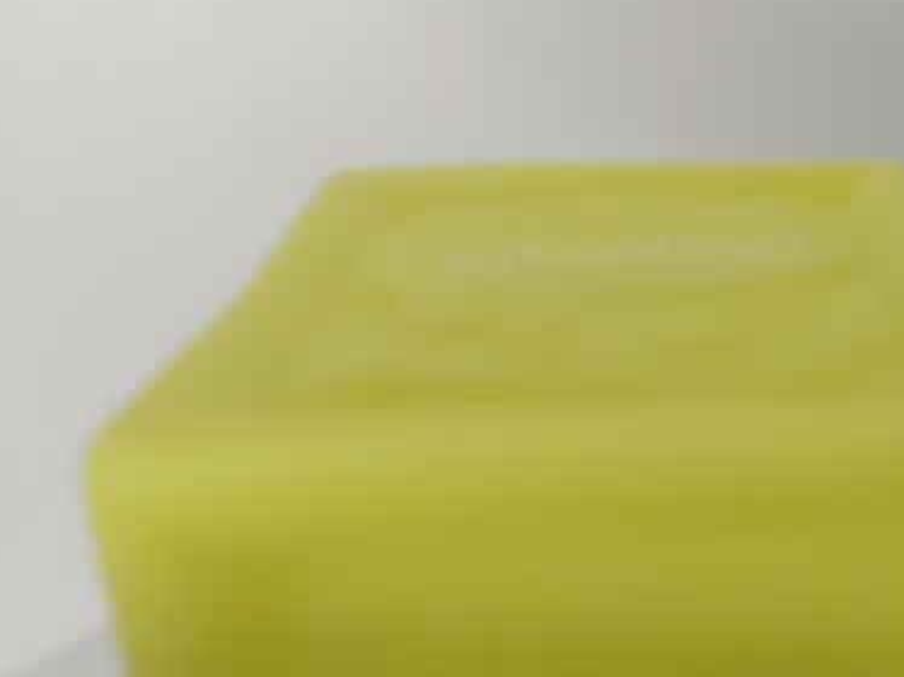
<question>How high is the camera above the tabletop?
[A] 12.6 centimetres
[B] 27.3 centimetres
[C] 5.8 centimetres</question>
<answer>B</answer>
